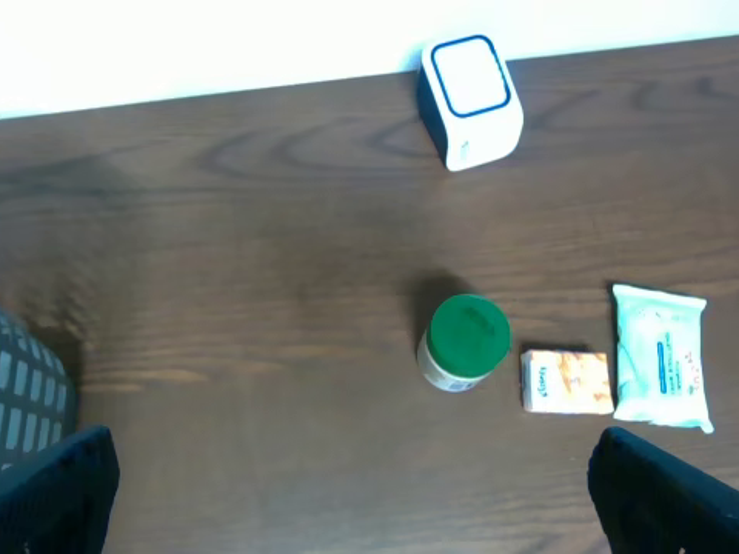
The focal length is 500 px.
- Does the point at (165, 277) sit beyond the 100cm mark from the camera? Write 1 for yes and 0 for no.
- 0
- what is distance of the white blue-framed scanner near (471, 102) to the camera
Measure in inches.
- 20.9in
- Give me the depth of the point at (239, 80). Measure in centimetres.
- 60.5cm
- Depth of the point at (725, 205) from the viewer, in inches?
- 22.5in
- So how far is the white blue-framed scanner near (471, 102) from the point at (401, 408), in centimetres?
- 32.3cm
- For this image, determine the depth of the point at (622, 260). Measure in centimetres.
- 53.8cm
